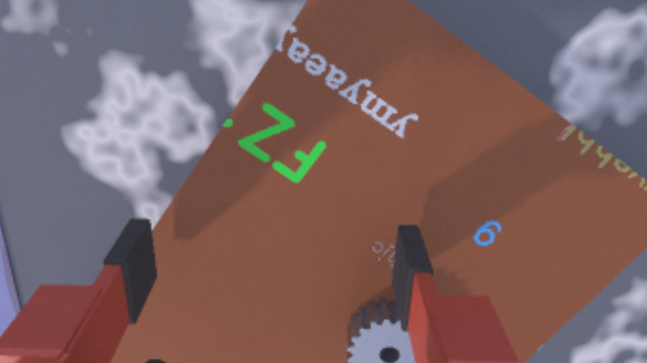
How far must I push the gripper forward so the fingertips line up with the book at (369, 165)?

Close to 1 cm.

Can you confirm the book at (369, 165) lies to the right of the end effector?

yes

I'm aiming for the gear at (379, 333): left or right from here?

Right for the gear at (379, 333).

